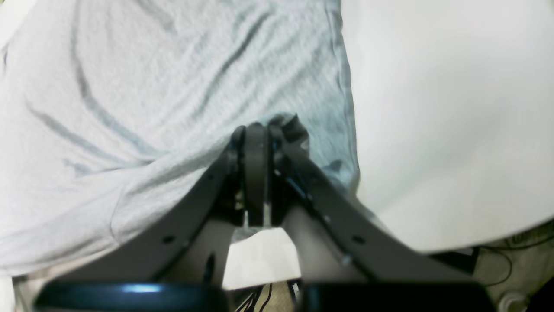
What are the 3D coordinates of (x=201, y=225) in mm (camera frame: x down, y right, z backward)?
(18, -20, -63)

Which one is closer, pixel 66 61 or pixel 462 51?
pixel 462 51

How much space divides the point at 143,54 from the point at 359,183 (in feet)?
0.899

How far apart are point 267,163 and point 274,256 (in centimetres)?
13.4

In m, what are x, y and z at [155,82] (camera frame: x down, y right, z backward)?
(-0.082, -0.135, -0.264)

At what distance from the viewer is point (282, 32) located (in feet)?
0.694

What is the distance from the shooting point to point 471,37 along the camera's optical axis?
0.162 m

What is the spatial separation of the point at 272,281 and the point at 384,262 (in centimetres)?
17.2

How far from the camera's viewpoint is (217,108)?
0.229 metres

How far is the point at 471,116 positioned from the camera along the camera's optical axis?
16.0cm

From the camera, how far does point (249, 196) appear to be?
0.095 m

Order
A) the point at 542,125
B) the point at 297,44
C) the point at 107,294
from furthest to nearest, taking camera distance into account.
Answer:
the point at 297,44, the point at 542,125, the point at 107,294

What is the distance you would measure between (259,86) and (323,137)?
0.079m

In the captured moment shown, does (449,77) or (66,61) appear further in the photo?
(66,61)

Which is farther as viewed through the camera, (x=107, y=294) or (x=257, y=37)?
(x=257, y=37)

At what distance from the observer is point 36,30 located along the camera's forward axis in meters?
0.366

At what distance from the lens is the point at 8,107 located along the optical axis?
1.229 feet

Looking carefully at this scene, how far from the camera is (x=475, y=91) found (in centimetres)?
16.0

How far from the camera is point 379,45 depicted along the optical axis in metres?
0.183

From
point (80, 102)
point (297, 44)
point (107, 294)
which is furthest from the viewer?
point (80, 102)

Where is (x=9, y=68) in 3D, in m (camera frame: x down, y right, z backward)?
(-0.148, -0.450, -0.388)

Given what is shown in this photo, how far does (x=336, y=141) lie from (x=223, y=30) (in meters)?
0.160

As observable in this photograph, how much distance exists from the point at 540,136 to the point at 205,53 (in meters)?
0.273
